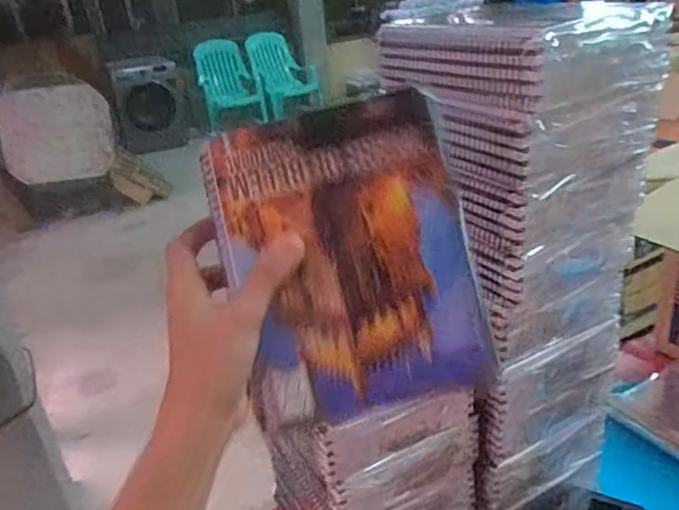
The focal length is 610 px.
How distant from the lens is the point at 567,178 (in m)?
0.494

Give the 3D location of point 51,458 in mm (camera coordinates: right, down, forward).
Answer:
(-729, 516, 1545)

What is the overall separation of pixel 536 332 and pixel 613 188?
14.4 cm

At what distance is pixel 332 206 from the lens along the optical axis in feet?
1.283

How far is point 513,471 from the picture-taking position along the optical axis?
613mm

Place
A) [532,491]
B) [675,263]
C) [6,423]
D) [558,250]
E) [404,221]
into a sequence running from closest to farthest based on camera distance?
1. [404,221]
2. [558,250]
3. [532,491]
4. [675,263]
5. [6,423]

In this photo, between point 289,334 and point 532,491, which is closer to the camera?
point 289,334

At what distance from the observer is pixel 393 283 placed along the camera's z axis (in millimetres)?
384

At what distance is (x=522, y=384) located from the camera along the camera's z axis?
56.9 centimetres

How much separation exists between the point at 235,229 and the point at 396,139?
0.119 meters

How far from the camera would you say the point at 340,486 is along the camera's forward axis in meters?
0.529

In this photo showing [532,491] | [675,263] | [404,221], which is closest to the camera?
[404,221]

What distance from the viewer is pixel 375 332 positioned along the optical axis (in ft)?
1.263

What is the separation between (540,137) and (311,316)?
221 mm

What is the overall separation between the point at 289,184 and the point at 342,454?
24.8 cm

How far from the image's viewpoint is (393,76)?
555mm

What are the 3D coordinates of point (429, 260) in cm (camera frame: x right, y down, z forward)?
(5.6, 0.3, 38.2)

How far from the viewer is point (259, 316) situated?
37.9cm

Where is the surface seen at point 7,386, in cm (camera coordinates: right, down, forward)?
(-72.0, 28.6, 132.3)

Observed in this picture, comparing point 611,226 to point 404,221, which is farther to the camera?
point 611,226

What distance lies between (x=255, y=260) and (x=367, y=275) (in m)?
0.072

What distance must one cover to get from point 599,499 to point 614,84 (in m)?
0.422
